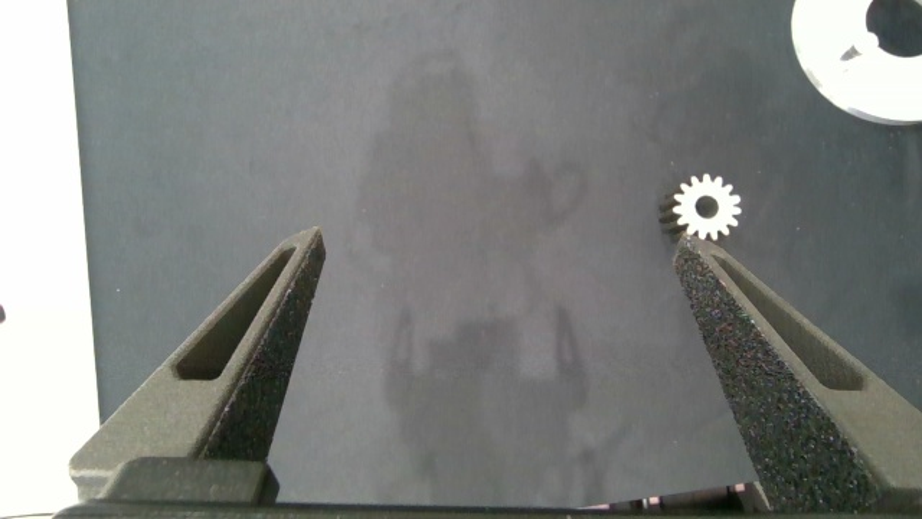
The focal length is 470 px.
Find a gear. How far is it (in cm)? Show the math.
Position in the image: (706, 208)
Opposite edges: (677, 202), (741, 211)
Size in the image = √((741 - 677)² + (211 - 202)²) = 65 px
Real size ≈ 4.1 cm
Depth = focal length · real size / size in the image = 470 · 4.1 / 65 = 29.6 cm
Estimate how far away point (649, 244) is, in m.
0.32
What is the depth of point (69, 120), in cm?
33.7
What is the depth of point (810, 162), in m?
0.32
